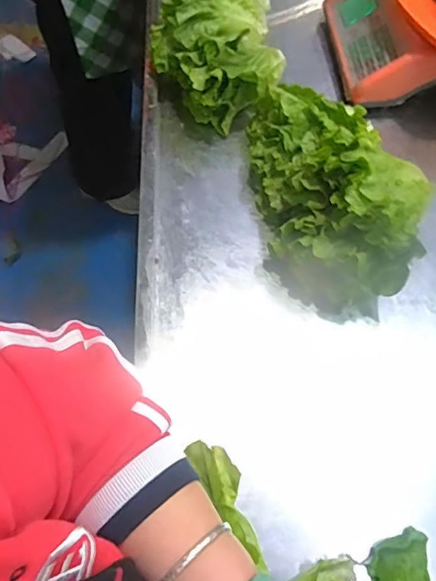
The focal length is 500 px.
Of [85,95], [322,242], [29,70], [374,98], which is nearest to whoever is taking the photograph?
[322,242]

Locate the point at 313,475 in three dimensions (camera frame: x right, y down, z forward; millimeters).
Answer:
(98, 190, 513)

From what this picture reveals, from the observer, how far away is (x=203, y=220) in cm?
63.2

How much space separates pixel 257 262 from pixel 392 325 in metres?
0.173

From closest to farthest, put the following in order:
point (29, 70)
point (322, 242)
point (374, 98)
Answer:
point (322, 242) < point (374, 98) < point (29, 70)

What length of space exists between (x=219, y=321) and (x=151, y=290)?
0.277 ft

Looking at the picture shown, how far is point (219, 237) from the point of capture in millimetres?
622

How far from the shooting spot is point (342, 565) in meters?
0.441

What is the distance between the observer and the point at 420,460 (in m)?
0.510

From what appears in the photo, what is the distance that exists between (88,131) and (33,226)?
38.5cm

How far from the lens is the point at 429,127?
2.381ft

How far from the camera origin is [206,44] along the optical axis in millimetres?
641

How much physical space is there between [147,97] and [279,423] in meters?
0.475

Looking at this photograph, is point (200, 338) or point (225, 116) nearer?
point (200, 338)

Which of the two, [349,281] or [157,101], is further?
[157,101]

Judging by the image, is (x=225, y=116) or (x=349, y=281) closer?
(x=349, y=281)

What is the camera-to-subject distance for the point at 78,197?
170.3cm

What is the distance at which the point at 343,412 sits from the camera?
0.545 m

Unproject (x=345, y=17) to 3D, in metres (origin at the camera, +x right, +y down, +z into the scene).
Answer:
(0.201, -0.431, 0.789)

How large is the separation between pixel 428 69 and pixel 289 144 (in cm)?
24.0

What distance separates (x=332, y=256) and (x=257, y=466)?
0.759ft

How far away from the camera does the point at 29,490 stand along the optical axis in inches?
8.65

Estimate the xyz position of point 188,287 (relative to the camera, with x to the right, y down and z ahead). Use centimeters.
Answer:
(-3.4, -0.4, 58.9)
